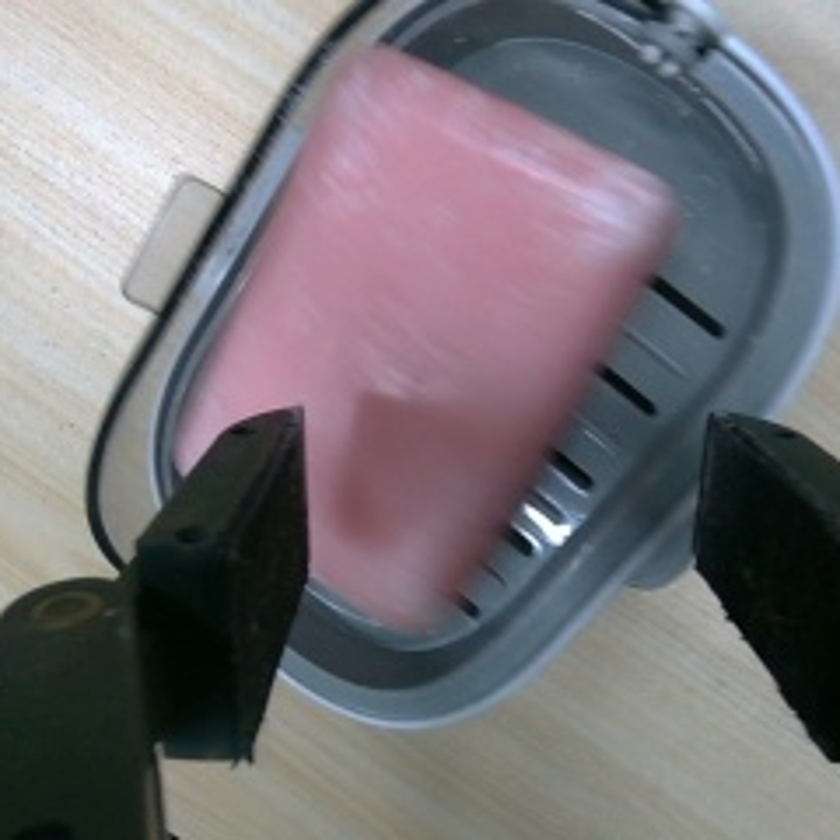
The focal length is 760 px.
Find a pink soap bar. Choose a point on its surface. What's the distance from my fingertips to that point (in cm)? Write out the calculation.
Where the fingertips would meet: at (499, 463), depth ~ 11.2 cm
Pink soap bar: at (463, 239), depth ~ 11.9 cm
Ahead = object depth - fingertip depth = 11.9 - 11.2 = 0.7 cm
Right of the fingertips ~ -0.5 cm
Down from the fingertips ~ -3.5 cm
Straight-line distance = sqrt(ahead**2 + right**2 + down**2) = sqrt(0.7**2 + (-0.5)**2 + (-3.5)**2) = 3.6 cm
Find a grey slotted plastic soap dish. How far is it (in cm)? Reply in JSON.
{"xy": [603, 78], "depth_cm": 11.7}
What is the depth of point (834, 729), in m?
0.074
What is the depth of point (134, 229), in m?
0.173
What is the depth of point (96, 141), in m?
0.168
